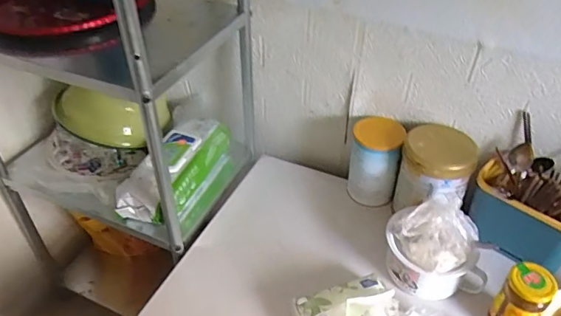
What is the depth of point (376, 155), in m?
0.896
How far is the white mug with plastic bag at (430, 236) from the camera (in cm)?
79.2
